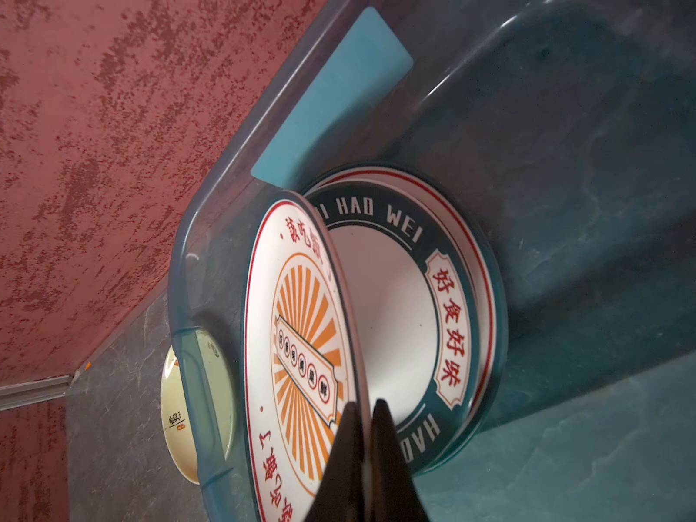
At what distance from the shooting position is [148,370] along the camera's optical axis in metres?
0.450

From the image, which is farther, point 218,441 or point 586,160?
point 218,441

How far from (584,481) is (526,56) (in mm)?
225

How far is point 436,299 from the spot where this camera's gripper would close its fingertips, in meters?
0.089

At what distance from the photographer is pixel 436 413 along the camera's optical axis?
6.36 inches

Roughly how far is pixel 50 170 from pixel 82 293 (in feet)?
0.845

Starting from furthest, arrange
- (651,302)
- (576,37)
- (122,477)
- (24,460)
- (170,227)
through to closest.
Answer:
1. (24,460)
2. (122,477)
3. (170,227)
4. (576,37)
5. (651,302)

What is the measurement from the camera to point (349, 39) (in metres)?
0.161

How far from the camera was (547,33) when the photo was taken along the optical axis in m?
0.164

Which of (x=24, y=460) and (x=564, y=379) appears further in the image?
(x=24, y=460)

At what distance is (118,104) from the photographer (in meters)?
0.227

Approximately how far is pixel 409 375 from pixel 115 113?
0.282 m

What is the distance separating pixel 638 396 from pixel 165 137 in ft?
1.210

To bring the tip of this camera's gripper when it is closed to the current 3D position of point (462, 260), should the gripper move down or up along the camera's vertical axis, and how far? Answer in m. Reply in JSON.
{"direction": "up", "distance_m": 0.048}

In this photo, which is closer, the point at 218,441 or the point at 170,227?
the point at 218,441

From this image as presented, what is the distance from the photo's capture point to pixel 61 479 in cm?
66.1

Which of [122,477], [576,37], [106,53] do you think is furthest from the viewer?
[122,477]

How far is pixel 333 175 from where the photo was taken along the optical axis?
21.2 centimetres

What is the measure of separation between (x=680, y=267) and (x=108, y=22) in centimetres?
33.8

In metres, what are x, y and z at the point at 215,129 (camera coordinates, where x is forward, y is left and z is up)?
(0.276, 0.123, 0.115)

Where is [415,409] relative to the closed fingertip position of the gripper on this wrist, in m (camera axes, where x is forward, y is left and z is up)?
(0.077, -0.037, -0.034)

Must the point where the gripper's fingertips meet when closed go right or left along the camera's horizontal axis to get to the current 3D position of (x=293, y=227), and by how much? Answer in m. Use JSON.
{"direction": "left", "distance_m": 0.031}

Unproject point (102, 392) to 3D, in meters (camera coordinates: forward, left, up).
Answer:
(0.556, 0.445, -0.224)

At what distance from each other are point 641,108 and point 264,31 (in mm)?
242

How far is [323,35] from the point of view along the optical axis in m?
0.159

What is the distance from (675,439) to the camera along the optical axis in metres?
0.130

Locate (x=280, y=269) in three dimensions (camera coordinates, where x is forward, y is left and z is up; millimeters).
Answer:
(175, 39, -5)
